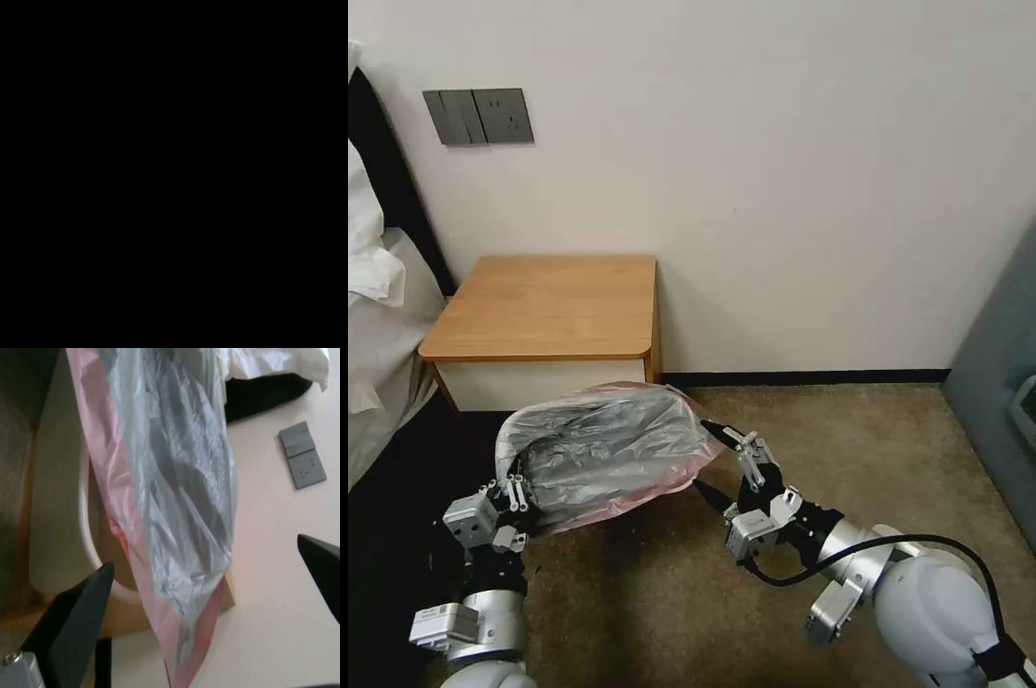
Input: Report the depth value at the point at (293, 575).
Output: 0.601 m.
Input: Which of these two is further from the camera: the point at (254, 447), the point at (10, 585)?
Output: The point at (254, 447).
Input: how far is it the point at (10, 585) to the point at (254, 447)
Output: 0.751 m.
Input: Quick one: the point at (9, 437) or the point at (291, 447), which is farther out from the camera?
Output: The point at (291, 447).
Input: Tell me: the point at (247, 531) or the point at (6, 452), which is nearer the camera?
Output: The point at (6, 452).
